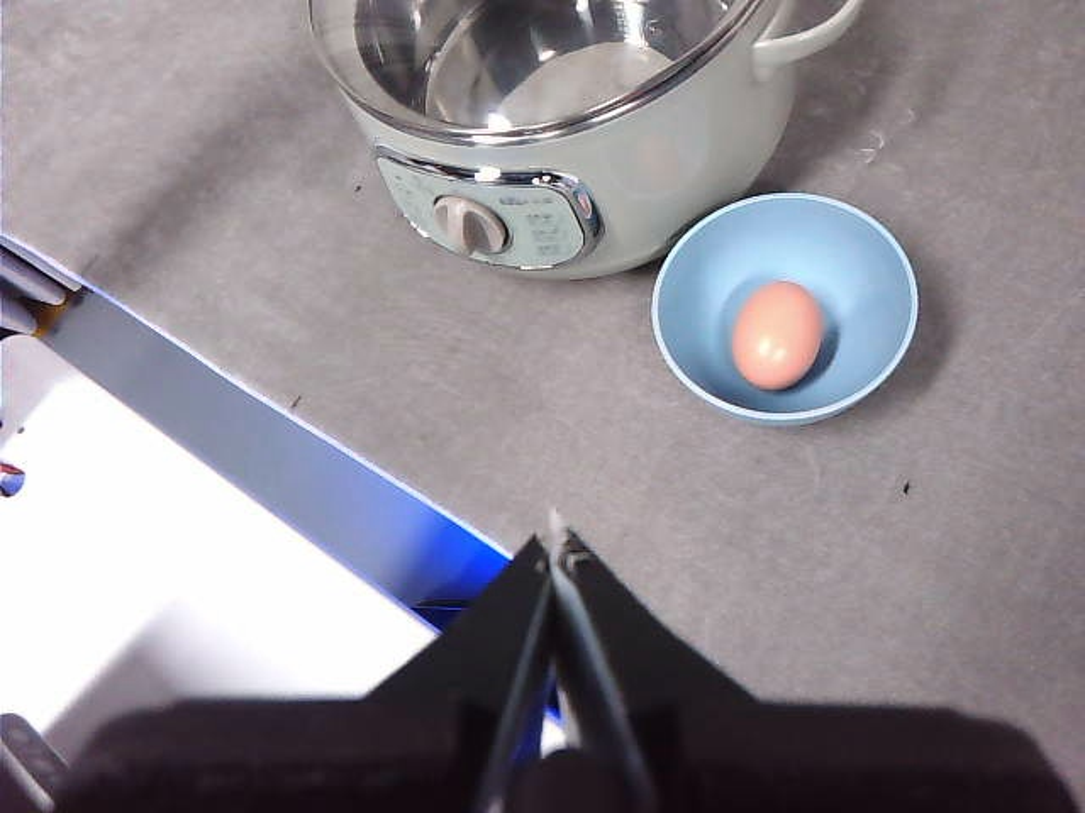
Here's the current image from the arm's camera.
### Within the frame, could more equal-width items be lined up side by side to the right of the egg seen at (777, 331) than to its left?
No.

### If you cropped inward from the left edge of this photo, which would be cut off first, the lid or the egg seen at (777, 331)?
The lid.

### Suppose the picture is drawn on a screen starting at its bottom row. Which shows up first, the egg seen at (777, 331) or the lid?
The egg.

